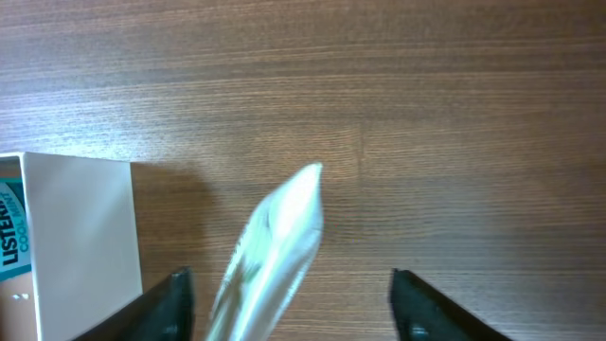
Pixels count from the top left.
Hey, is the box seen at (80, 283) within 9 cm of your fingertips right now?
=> No.
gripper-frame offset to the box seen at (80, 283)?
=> Left 14.6 cm, down 8.2 cm, forward 8.0 cm.
